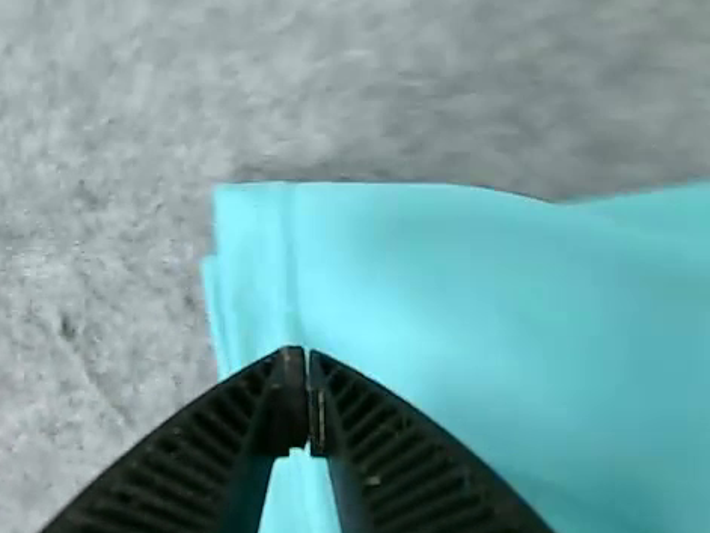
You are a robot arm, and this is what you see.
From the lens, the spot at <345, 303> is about 17.5 centimeters away.
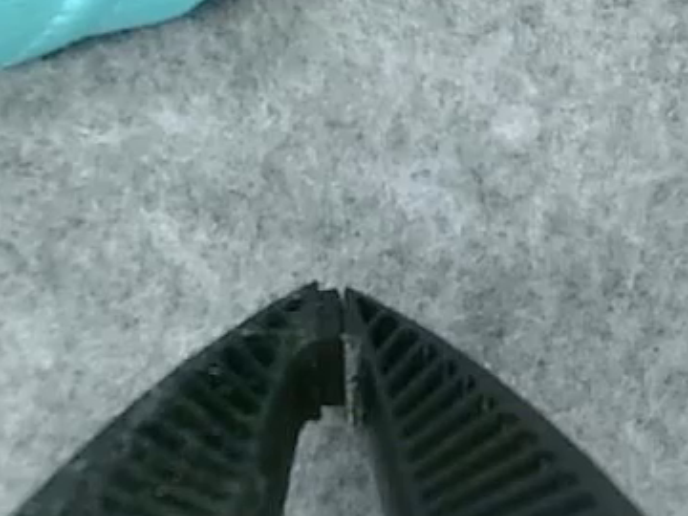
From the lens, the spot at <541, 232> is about 15.8 centimeters away.
